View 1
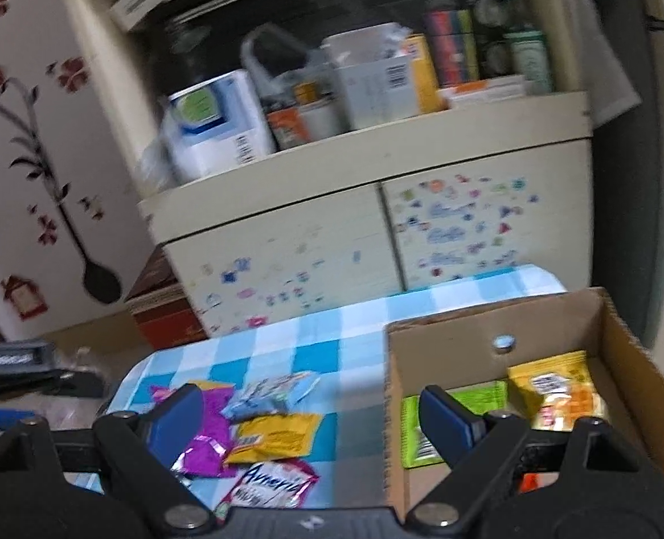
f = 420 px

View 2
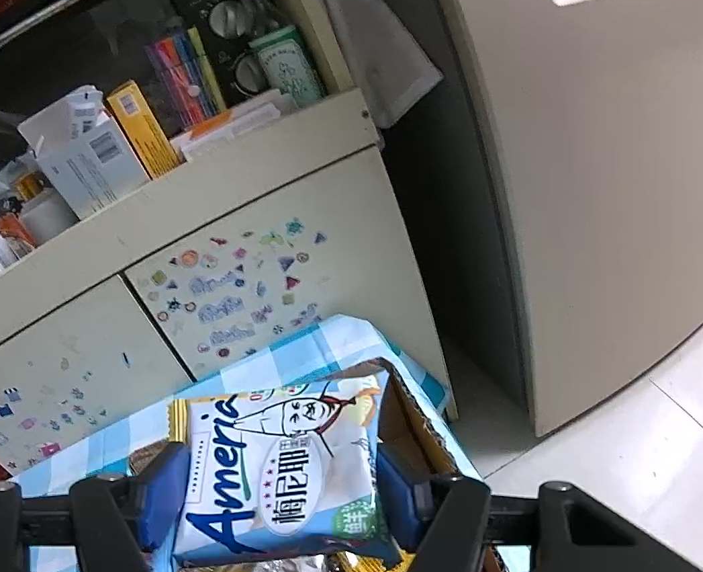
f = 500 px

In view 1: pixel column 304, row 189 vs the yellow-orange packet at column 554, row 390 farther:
pixel column 304, row 189
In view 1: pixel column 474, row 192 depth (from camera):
45.5 cm
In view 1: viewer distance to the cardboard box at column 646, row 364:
23.8 cm
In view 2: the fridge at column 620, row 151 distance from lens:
43.1 cm
